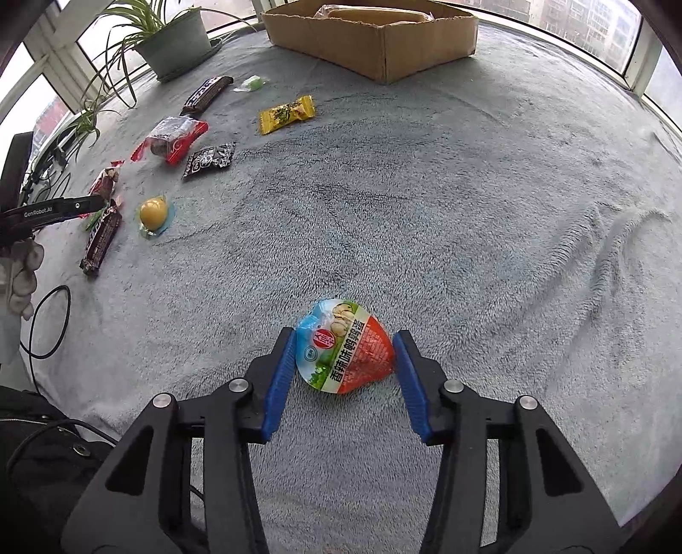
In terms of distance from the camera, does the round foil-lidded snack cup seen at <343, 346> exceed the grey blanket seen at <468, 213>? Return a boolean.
False

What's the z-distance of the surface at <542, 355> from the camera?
10.6 centimetres

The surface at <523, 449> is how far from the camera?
4.3 centimetres

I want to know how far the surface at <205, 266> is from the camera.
15.4 centimetres

